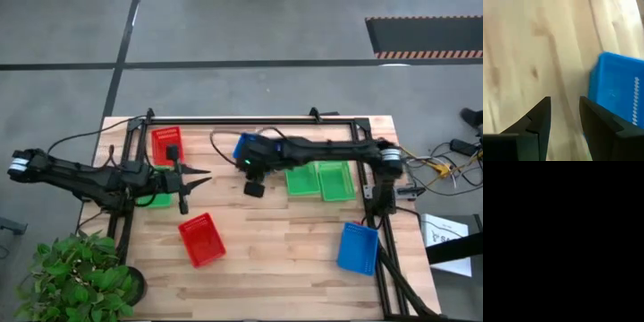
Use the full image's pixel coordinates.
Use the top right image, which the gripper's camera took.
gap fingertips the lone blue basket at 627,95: 212 millimetres
